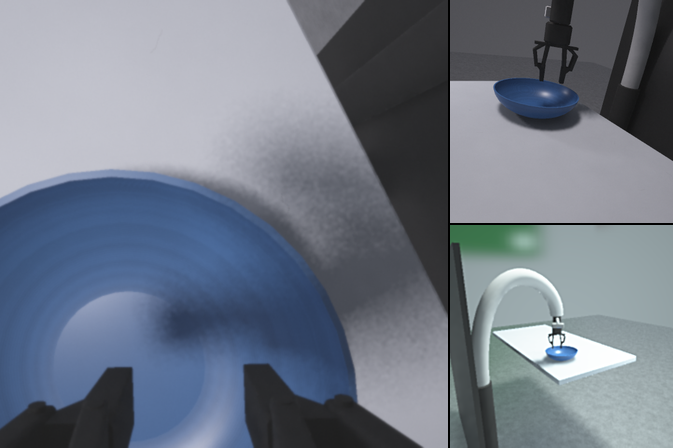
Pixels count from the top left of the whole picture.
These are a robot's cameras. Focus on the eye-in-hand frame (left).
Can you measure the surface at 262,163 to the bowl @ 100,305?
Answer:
Somewhere around 112 millimetres.
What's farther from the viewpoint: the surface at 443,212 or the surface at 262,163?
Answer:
Probably the surface at 443,212.
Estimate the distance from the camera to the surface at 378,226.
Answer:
The depth is 213 millimetres.
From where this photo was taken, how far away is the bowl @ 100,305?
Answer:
193 millimetres, roughly.
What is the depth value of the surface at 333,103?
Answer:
209 millimetres from the camera.
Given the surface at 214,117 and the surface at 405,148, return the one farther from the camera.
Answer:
The surface at 405,148.
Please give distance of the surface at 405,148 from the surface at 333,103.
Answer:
It comes to 669 millimetres.
